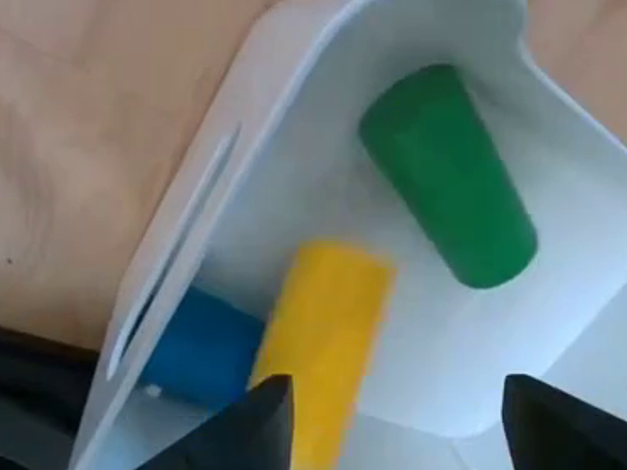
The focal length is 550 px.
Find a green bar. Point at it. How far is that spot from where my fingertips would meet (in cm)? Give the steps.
Where the fingertips would meet: at (394, 402), depth ≈ 11.0 cm
Green bar: at (427, 140), depth ≈ 15.0 cm
Forward = object depth - fingertip depth = 15.0 - 11.0 = 4.0 cm
Right of the fingertips ≈ 1.3 cm
Down from the fingertips ≈ -6.5 cm
Straight-line distance = sqrt(forward^2 + right^2 + down^2) = sqrt(4.0^2 + 1.3^2 + (-6.5)^2) = 7.7 cm
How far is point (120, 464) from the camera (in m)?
0.135
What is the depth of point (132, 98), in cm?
14.1
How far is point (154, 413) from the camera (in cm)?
16.1
